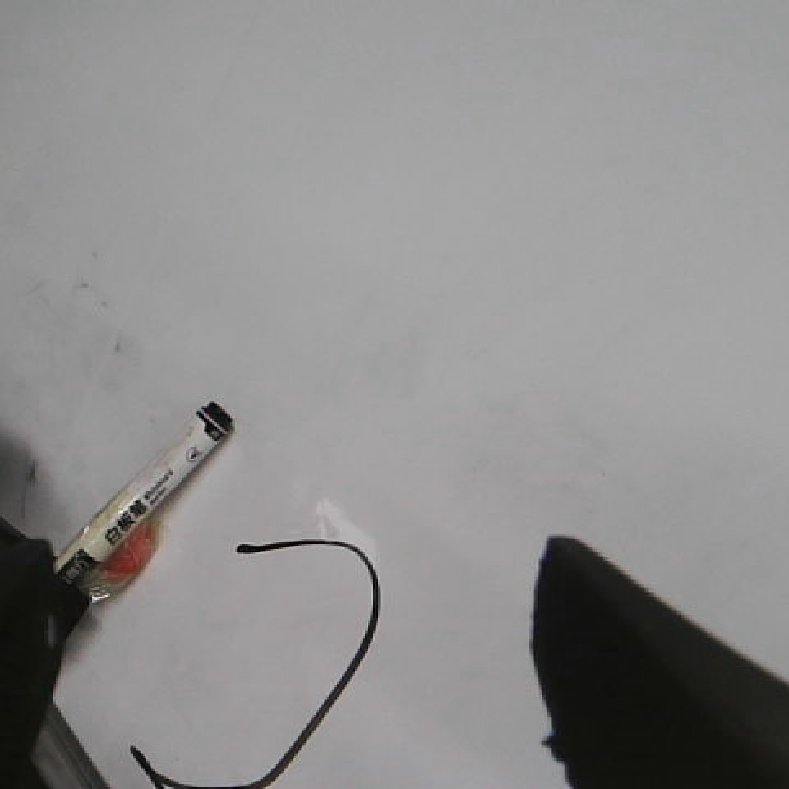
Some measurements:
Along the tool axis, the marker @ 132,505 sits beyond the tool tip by 19.1 cm.
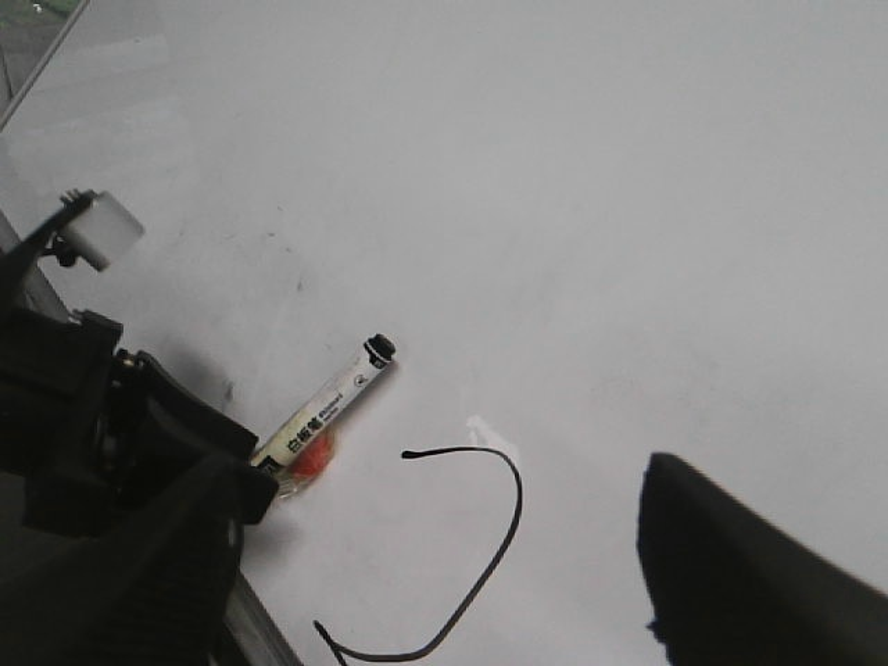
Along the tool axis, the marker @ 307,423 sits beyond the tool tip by 19.1 cm.
